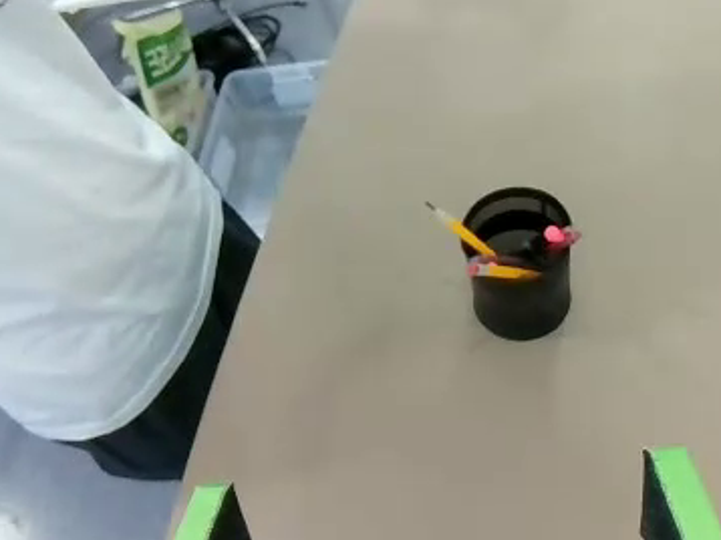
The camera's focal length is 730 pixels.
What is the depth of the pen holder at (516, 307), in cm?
58.5
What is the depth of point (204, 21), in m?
2.44
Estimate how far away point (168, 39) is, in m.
1.80
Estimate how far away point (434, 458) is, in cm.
55.5
